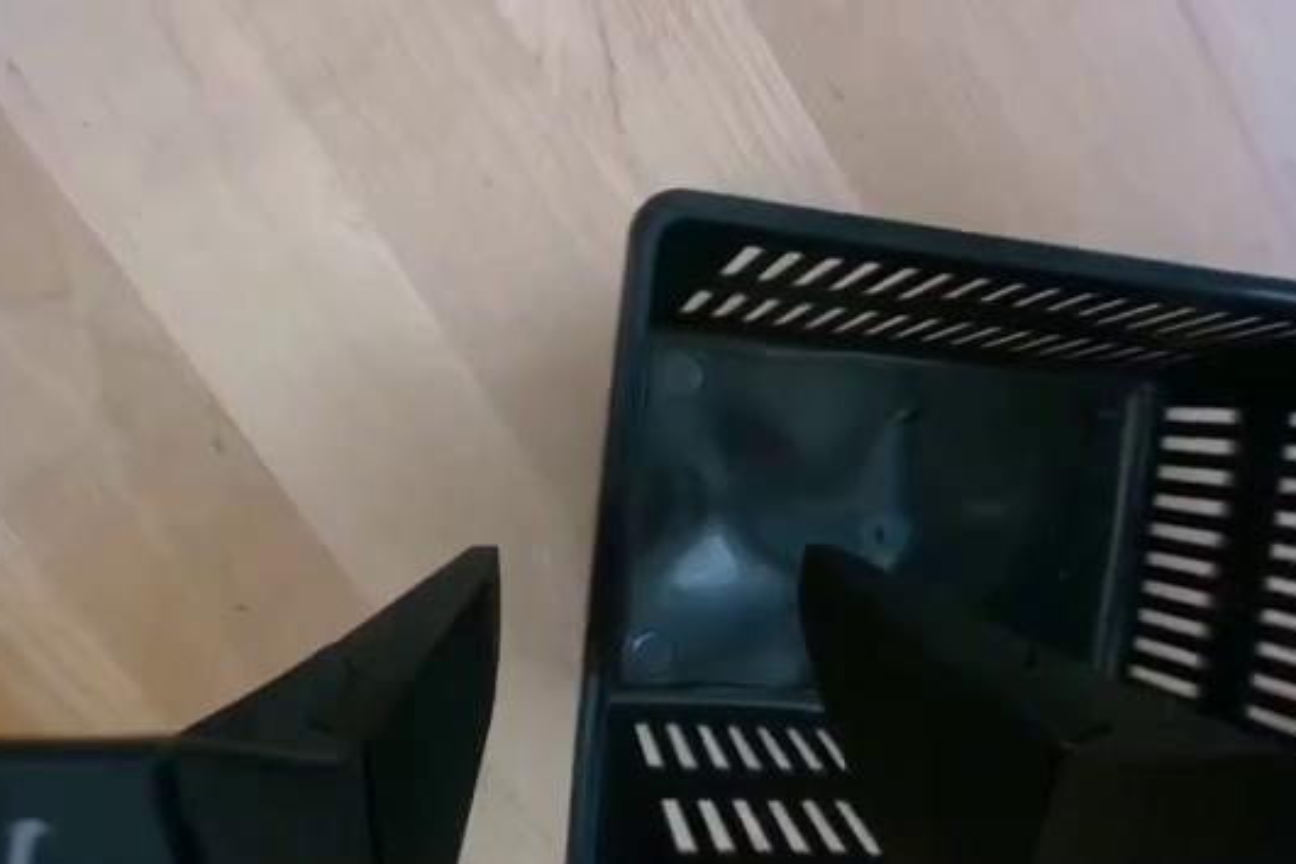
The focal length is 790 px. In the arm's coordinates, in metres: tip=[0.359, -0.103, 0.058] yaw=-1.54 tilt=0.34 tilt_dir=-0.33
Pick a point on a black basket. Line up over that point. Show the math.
Black basket: at (989, 523)
Going straight down, the gripper lands at: (591, 514)
Gap right in the picture ≈ 0.093 m
Gap up in the picture ≈ -0.004 m
Picture right, in the arm's axes = (cos(yaw), sin(yaw)) = (cos(-1.54), sin(-1.54)) = (0.031, -1.000)
Picture up, in the arm's axes = (-sin(yaw), cos(yaw)) = (1.000, 0.031)
Move = gap right · picture right + gap up · picture up = 0.093 · (0.031, -1.000) + (-0.004) · (1.000, 0.031) = (-0.001, -0.093) m
New position = tip + move = (0.359, -0.103) + (-0.001, -0.093) = (0.358, -0.196) m
Length of the move = √((-0.001)² + (-0.093)²) = 0.093 m
Lined up before moving (within 0.02 m)? 0.093 ≥ 0.02, so no
